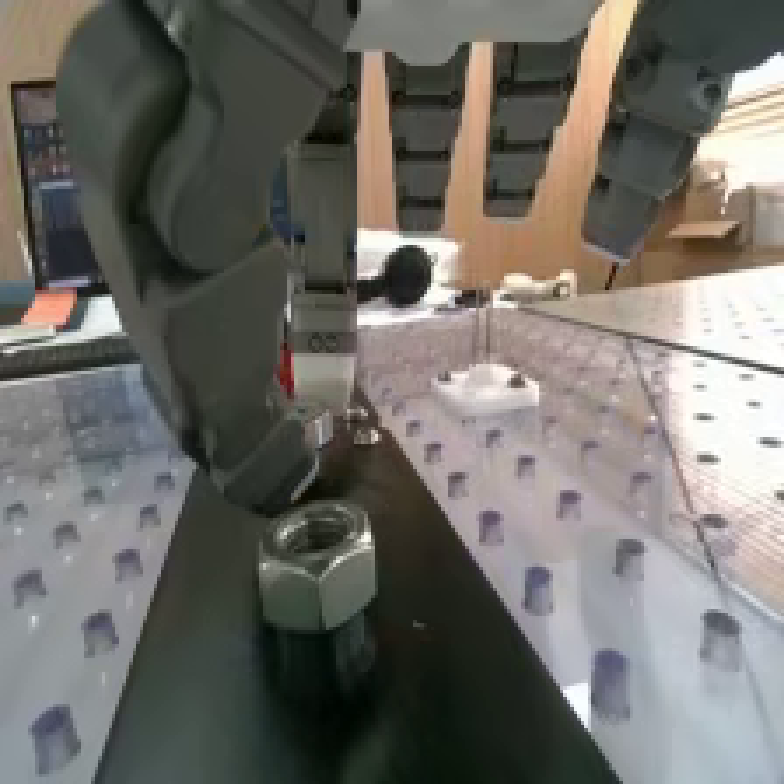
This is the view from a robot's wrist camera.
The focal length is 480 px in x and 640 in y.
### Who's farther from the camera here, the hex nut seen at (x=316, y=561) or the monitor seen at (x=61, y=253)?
the monitor

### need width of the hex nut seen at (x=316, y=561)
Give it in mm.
18 mm

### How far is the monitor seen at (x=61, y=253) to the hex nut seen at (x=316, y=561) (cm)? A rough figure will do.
111 cm

